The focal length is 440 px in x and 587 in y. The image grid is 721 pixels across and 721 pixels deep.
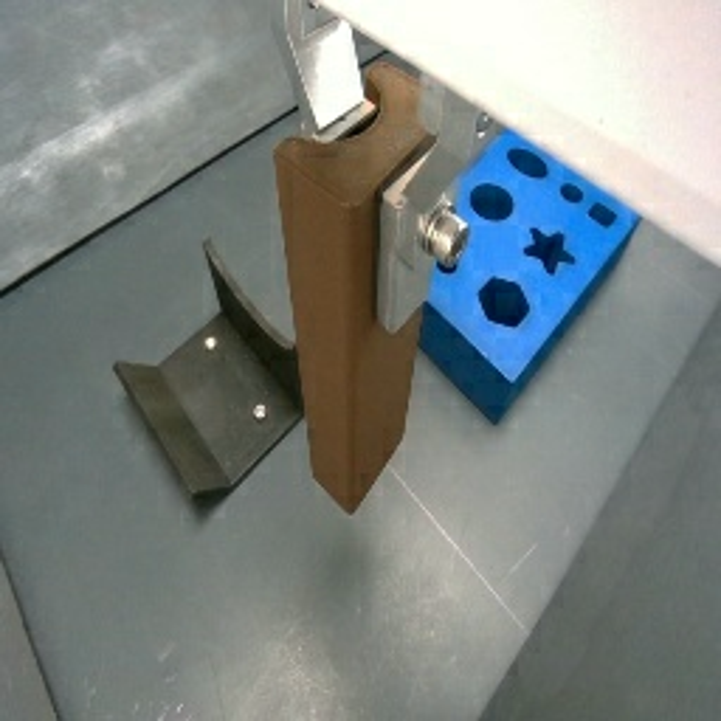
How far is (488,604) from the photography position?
0.309m

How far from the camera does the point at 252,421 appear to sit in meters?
0.369

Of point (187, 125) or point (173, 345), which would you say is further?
point (187, 125)

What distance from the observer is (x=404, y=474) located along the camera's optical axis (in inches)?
13.95

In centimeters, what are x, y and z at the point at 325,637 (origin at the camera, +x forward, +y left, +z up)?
(30.0, 1.8, -14.3)

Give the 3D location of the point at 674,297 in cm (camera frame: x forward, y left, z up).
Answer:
(43.7, -32.4, 4.8)

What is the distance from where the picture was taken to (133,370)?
365 millimetres

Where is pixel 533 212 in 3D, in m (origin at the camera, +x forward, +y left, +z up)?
(0.419, -0.174, 0.106)

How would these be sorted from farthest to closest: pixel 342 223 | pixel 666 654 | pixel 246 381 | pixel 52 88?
pixel 52 88, pixel 246 381, pixel 666 654, pixel 342 223

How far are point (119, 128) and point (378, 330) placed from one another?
461mm

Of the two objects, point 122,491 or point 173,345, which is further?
point 173,345

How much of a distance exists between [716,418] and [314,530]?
12.36 inches

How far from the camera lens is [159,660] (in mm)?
294

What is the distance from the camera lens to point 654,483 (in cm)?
32.2

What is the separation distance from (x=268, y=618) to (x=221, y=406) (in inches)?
5.38

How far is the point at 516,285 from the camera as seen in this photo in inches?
14.91

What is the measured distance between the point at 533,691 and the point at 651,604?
0.266ft

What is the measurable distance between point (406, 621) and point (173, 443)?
0.646 feet

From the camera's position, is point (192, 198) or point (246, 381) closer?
point (246, 381)

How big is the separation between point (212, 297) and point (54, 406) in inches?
6.12

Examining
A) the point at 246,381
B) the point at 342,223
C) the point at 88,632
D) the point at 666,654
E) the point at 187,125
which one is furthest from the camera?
the point at 187,125

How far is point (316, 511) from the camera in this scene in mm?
341

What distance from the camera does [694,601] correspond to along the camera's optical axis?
24.9 cm
